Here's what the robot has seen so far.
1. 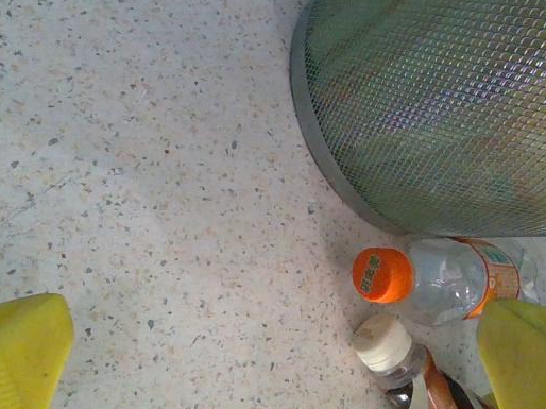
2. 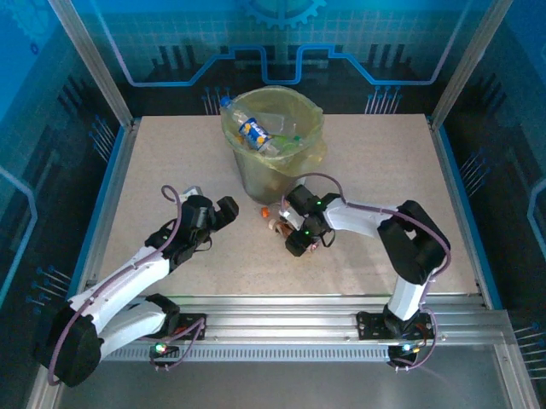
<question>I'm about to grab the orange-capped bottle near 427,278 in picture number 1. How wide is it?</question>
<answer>Just about 4.9 cm.</answer>
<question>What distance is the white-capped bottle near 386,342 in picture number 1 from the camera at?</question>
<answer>It's roughly 25.0 cm from the lens.</answer>
